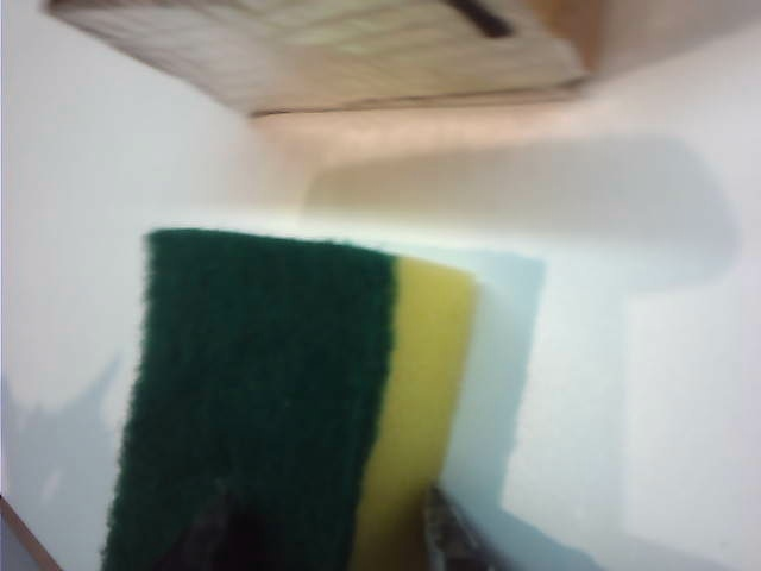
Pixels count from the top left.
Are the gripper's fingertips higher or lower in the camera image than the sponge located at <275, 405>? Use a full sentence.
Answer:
In the camera image, the gripper's fingertips appear lower than the sponge located at <275, 405>.
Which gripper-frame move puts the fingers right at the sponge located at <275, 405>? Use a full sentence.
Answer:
For the tool tip to get to the sponge located at <275, 405>, move it 10 mm left, 16 mm up and 5 mm forward.
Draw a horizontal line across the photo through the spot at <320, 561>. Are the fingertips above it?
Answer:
Yes.
